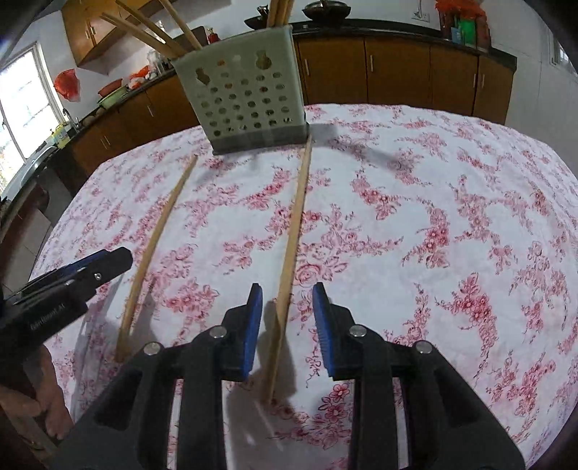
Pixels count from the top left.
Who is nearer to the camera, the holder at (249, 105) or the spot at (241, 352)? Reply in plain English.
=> That's the spot at (241, 352).
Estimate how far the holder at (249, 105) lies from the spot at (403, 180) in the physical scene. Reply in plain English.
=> It's about 7.2 in.
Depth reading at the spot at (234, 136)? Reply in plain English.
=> I'd estimate 10.0 in.
